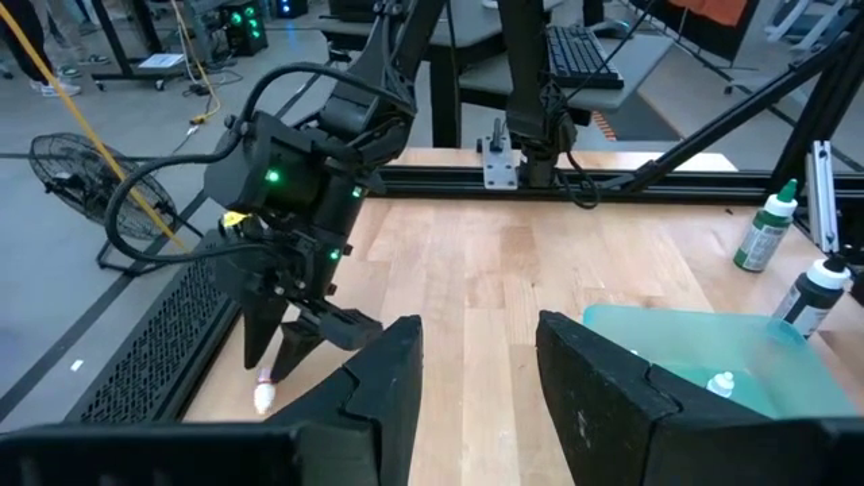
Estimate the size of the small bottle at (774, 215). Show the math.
Physical size ≈ 11.5 cm
Edge pixels: (745, 269), (794, 180)
Size in the image = sqrt((794 - 745)^2 + (269 - 180)^2) = 102 px
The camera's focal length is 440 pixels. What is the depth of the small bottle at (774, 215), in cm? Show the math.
Distance from the camera = focal length * physical size / size in the image = 440 * 11.5 / 102 = 49.6 cm
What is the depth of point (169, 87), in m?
3.828
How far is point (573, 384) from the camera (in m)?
0.082
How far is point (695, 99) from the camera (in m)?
3.226
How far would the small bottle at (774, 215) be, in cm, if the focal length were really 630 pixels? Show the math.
Distance from the camera = focal length * physical size / size in the image = 630 * 11.5 / 102 = 71.0 cm
